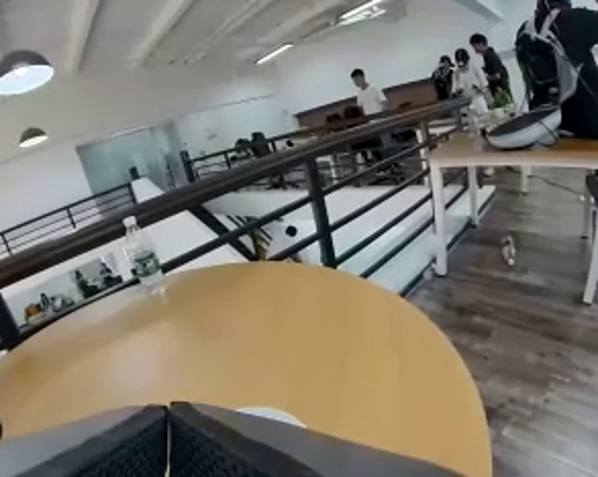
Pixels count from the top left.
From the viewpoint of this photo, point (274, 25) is six hundred twenty-nine centimetres away.
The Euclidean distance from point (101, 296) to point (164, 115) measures six hundred sixty-six centimetres.
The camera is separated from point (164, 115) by six hundred twenty-eight centimetres.
